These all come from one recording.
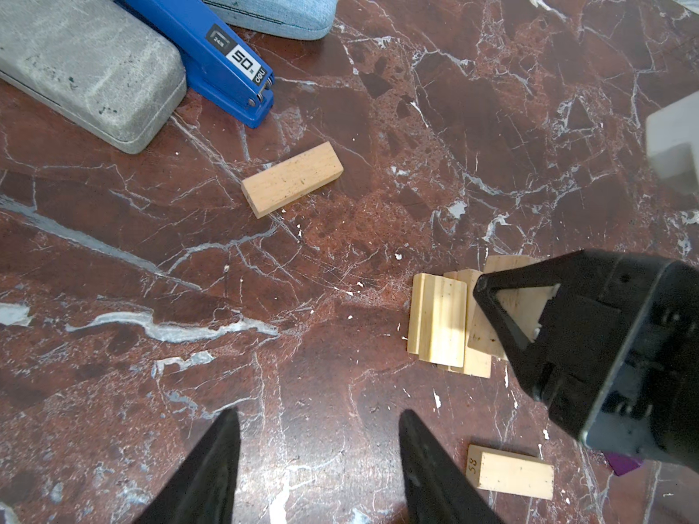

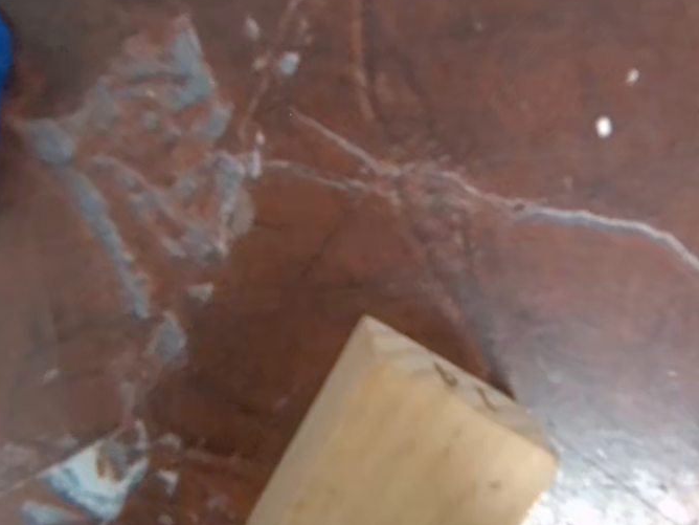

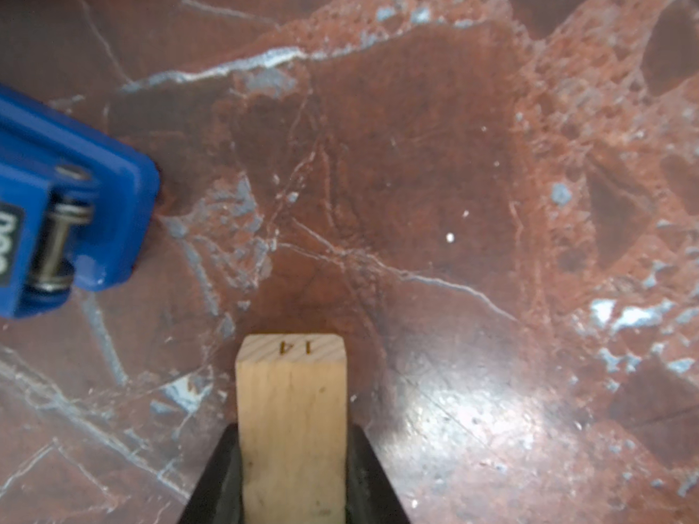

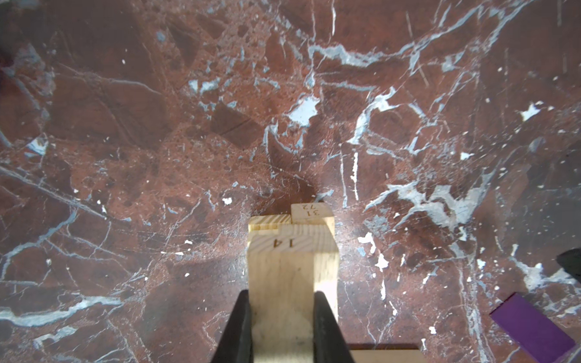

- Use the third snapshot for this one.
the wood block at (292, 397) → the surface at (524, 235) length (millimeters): 66
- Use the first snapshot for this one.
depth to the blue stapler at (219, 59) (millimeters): 181
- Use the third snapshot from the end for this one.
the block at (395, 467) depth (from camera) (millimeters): 77
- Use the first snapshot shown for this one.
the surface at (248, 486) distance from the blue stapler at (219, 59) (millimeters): 259
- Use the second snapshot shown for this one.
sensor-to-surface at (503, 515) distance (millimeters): 81
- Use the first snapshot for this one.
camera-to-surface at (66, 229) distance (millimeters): 169
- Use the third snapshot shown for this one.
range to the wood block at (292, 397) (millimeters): 80
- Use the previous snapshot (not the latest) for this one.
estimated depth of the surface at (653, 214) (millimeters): 96
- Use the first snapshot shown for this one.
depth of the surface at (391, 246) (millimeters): 254
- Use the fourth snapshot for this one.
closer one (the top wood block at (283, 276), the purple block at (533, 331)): top wood block
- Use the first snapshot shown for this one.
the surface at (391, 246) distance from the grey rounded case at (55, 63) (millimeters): 243
